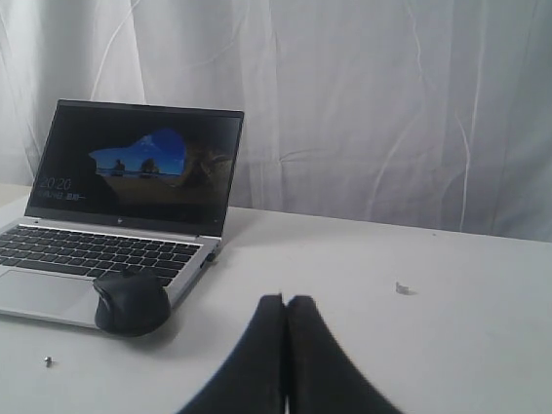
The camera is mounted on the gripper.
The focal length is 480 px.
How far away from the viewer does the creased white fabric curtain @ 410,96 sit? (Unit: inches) about 30.0 inches
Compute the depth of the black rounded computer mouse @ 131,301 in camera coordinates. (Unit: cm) about 45.7 centimetres
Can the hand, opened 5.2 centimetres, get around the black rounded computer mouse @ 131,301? nope
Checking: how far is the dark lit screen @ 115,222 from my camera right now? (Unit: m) about 0.679 metres
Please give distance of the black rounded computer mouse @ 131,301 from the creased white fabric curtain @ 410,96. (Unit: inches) about 20.9 inches
